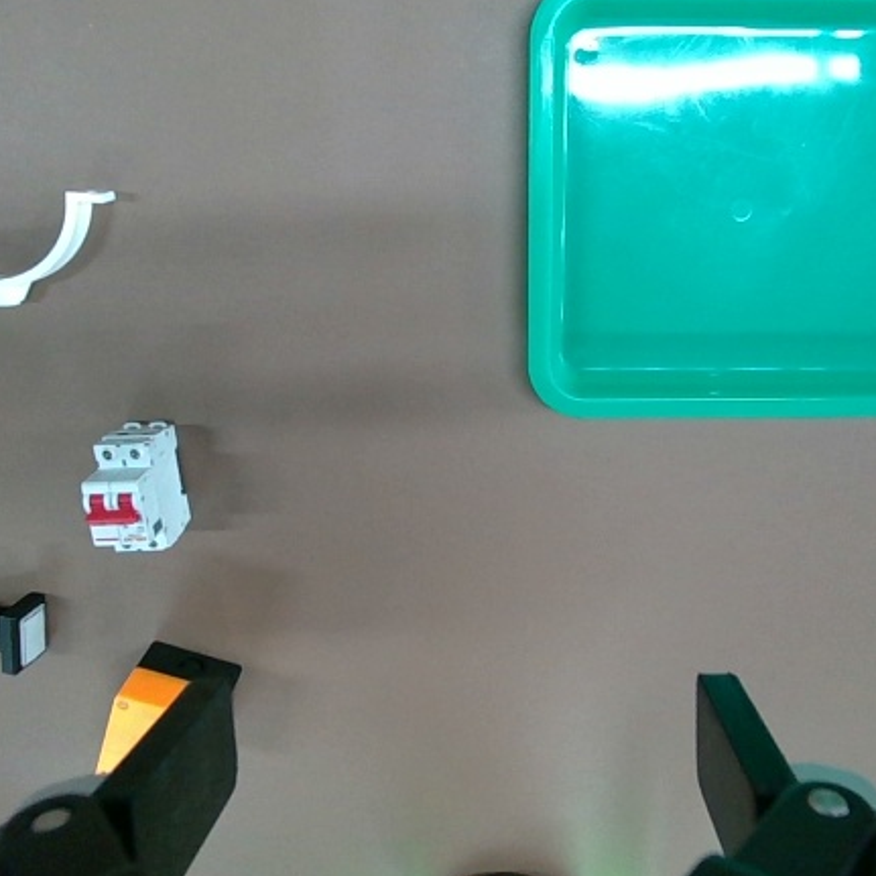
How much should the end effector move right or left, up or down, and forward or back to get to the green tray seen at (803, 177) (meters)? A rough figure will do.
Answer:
0.20 metres to the right, 0.16 metres up, 0.35 metres forward
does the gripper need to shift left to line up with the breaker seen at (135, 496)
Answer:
yes
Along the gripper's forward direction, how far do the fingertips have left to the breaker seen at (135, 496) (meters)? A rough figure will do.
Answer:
0.32 metres
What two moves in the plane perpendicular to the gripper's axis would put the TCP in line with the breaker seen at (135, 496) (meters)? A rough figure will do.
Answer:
0.22 metres to the left, 0.04 metres down
